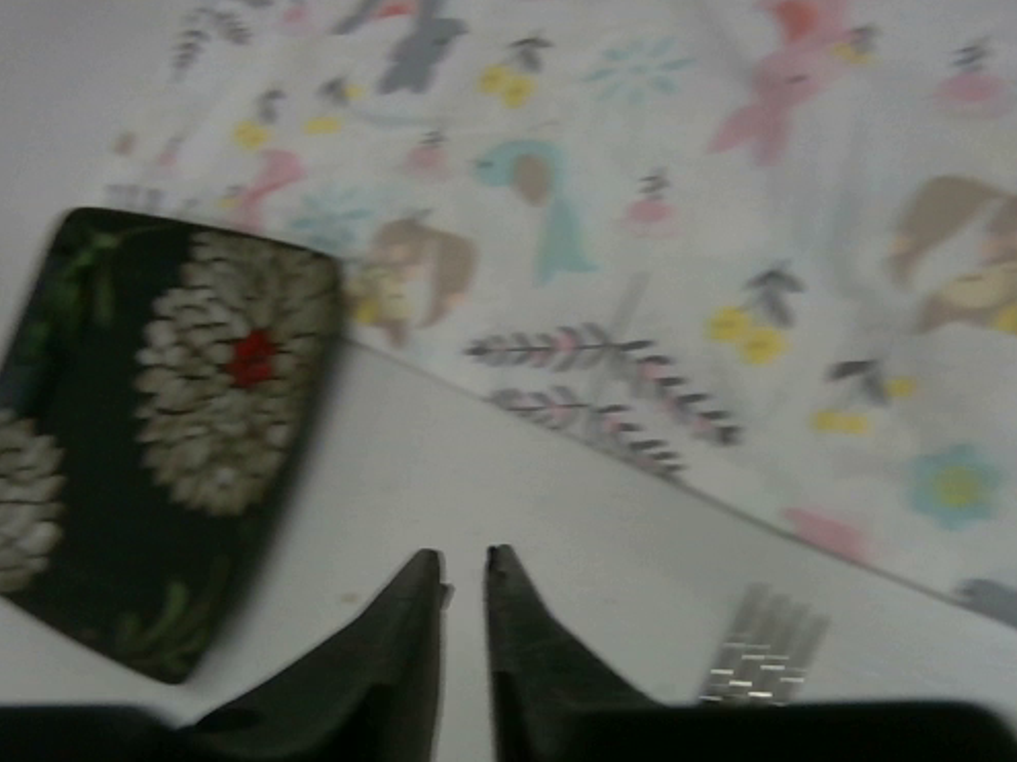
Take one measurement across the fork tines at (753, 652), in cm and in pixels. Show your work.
True size ≈ 2.7 cm
Edge pixels: (725, 639), (804, 678)
Size in pixels = √((804 − 725)² + (678 − 639)²) = 88 px
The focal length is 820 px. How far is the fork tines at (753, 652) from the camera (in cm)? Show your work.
Distance = focal length × true size / size in pixels = 820 × 2.7 / 88 = 25.2 cm
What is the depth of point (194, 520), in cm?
35.4
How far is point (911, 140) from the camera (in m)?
0.280
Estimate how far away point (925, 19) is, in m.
0.288
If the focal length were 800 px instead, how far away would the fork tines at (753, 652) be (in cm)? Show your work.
Distance = focal length × true size / size in pixels = 800 × 2.7 / 88 = 24.5 cm
